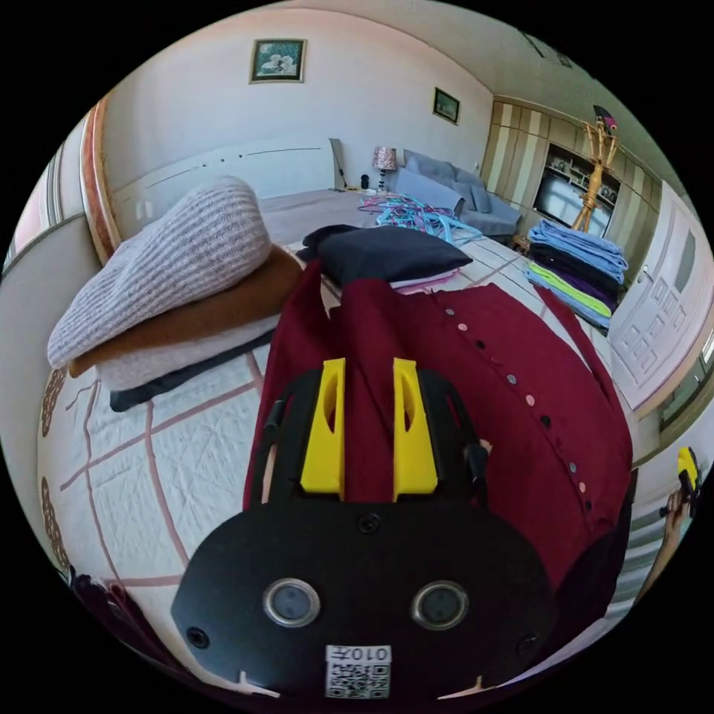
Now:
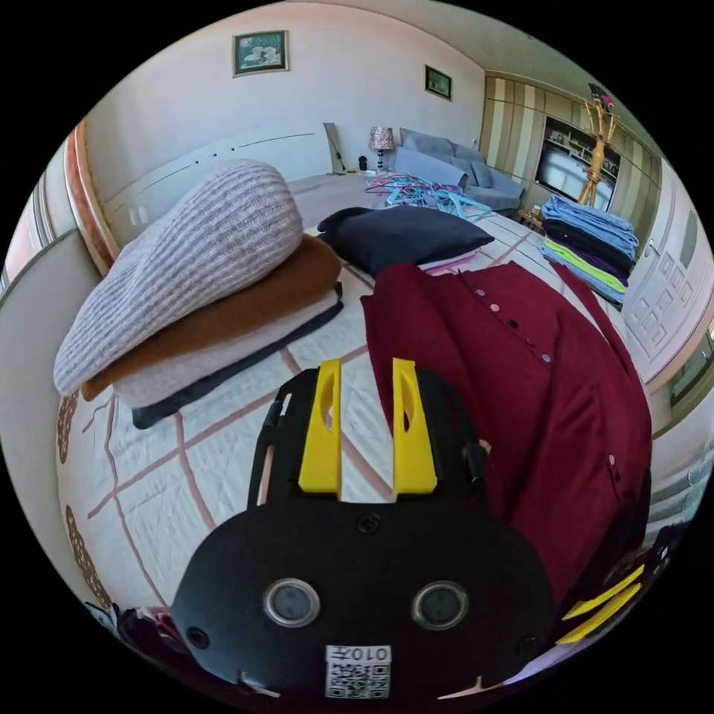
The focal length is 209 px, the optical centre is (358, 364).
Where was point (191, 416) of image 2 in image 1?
[161, 405]
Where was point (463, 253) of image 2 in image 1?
[439, 273]
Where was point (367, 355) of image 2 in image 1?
hidden
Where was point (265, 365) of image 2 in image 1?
[230, 366]
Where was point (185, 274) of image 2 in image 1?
[163, 277]
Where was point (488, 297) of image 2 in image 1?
[457, 317]
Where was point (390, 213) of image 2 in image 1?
[374, 232]
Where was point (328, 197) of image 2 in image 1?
[324, 212]
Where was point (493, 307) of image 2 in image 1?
[461, 326]
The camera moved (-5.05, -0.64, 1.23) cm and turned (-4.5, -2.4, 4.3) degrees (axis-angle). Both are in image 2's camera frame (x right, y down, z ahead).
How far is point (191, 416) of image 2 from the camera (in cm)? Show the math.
Same point in image 1: (161, 405)
Lens distortion: too large to triangulate
Depth ≈ 23.5 cm
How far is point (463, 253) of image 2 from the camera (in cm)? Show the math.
Same point in image 1: (439, 273)
Lens distortion: too large to triangulate
Depth ≈ 38.7 cm
